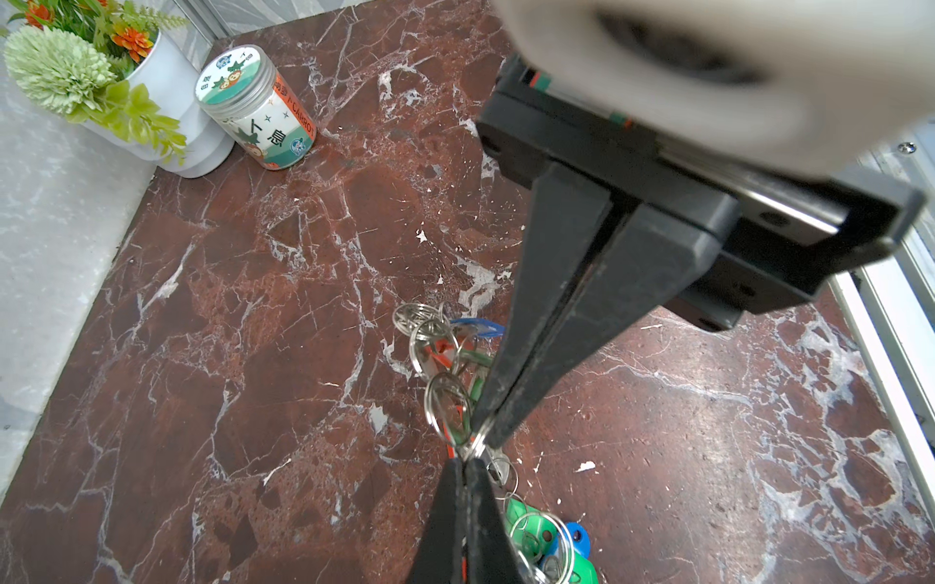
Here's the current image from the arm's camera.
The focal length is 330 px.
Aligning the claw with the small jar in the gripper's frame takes 0.213m to the left and 0.103m up.
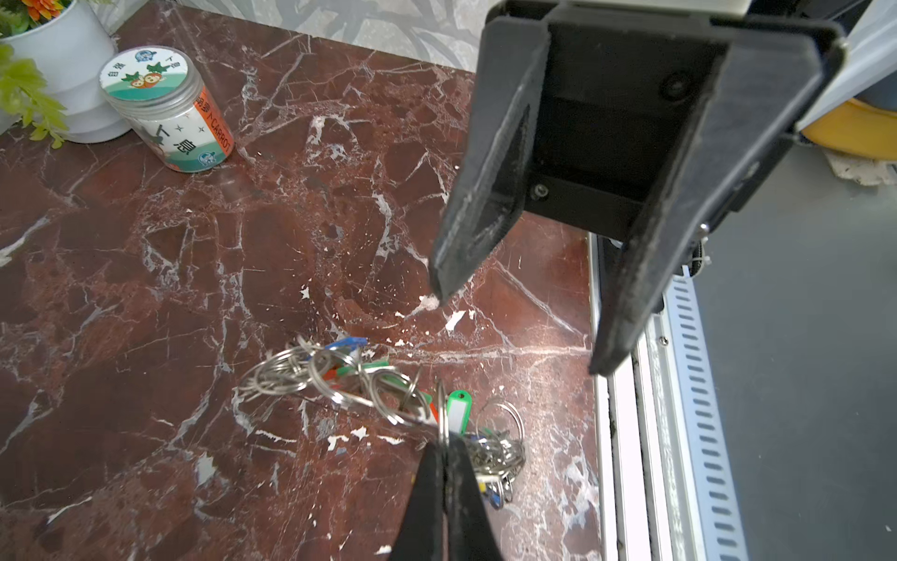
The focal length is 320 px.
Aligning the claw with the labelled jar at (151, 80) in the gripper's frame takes 0.286m to the left and 0.112m up.
